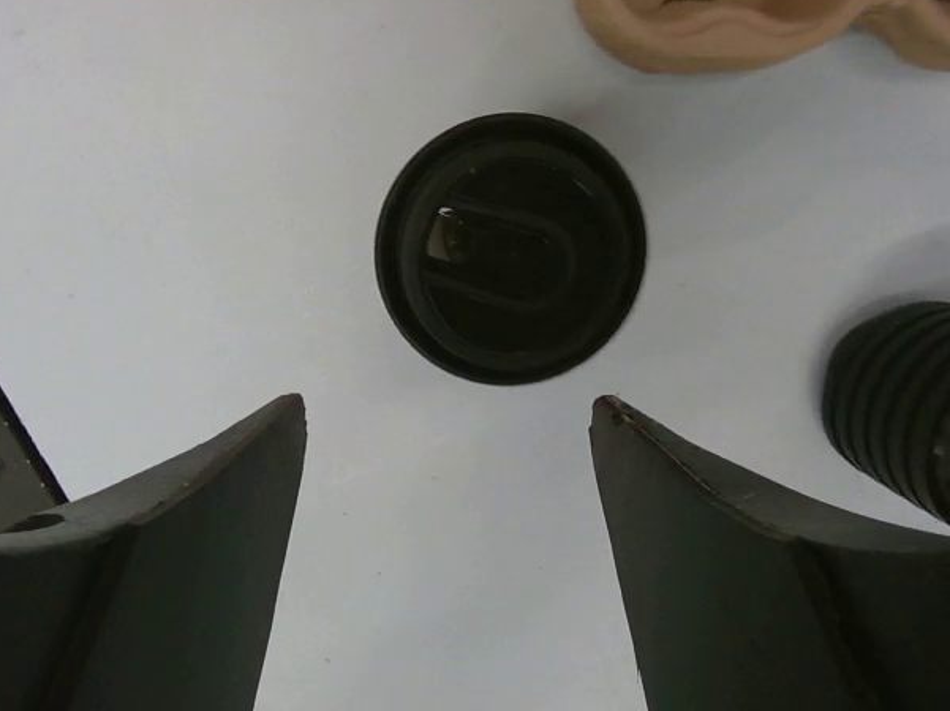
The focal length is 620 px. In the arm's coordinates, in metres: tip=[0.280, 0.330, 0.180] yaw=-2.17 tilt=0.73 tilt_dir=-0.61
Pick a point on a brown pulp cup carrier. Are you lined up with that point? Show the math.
Brown pulp cup carrier: pixel (671, 11)
Where the gripper would land, going straight down: (446, 359)
Offset right in the image ≈ 0.085 m
Offset up in the image ≈ 0.124 m
Image right, in the arm's axes = (cos(yaw), sin(yaw)) = (cos(-2.17), sin(-2.17)) = (-0.564, -0.826)
Image up, in the arm's axes = (-sin(yaw), cos(yaw)) = (0.826, -0.564)
Move = offset right × image right + offset up × image up = 0.085 × (-0.564, -0.826) + 0.124 × (0.826, -0.564) = (0.054, -0.140) m
New position = tip + move = (0.280, 0.330) + (0.054, -0.140) = (0.334, 0.190) m
Distance to move = √(0.054² + (-0.140)²) = 0.150 m
Lined up (within 0.02 m)? 0.150 ≥ 0.02, so no
